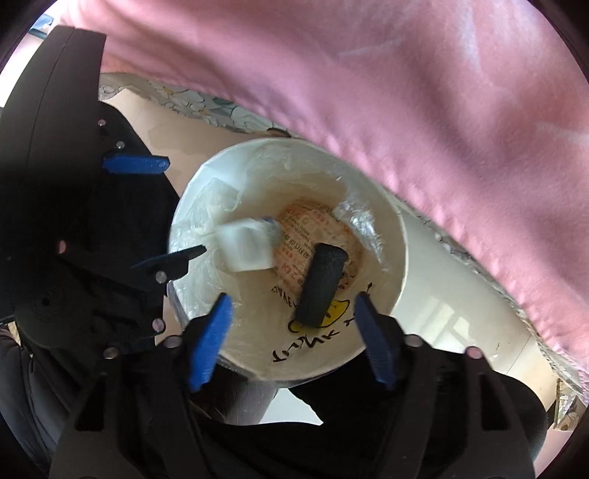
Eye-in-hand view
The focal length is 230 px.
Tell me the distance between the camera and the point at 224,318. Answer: It's roughly 101 millimeters from the lens.
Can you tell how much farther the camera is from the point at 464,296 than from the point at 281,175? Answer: It's 165 millimeters farther away.
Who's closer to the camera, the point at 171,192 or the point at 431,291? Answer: Closer: the point at 171,192
